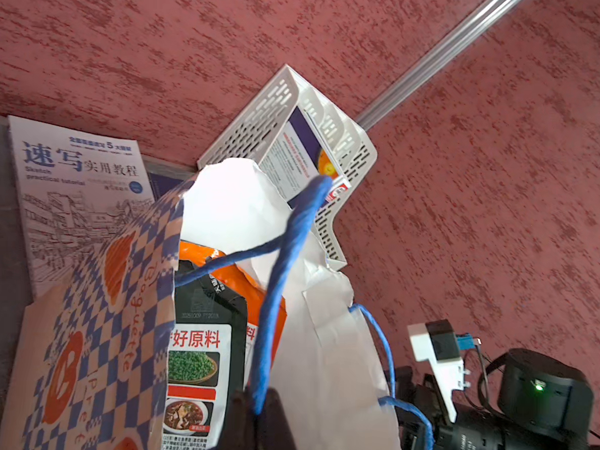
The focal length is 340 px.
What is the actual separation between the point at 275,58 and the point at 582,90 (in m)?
0.567

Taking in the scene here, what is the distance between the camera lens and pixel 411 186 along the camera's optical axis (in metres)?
0.833

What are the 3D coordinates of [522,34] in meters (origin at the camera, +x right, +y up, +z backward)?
(0.443, 0.363, -0.745)

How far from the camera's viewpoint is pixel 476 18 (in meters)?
0.760

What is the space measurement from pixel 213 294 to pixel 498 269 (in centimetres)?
62.7

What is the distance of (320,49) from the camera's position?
0.629 meters

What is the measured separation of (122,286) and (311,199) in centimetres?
14.4

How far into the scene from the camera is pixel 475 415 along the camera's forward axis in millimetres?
407

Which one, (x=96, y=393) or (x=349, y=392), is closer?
(x=96, y=393)

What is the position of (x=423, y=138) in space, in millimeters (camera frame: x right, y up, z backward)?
(278, 189, -826)

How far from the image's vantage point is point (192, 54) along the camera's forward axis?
20.05 inches

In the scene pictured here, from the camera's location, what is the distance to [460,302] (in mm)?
765

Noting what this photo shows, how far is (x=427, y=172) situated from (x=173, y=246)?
0.748 meters

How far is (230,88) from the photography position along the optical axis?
23.83 inches

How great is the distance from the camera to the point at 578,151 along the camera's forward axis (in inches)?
27.09

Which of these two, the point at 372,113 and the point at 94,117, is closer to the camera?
the point at 94,117

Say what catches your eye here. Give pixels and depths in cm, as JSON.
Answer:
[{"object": "sketch booklet", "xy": [78, 196], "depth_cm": 43.5}]

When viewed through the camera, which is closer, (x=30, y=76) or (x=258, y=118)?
(x=30, y=76)
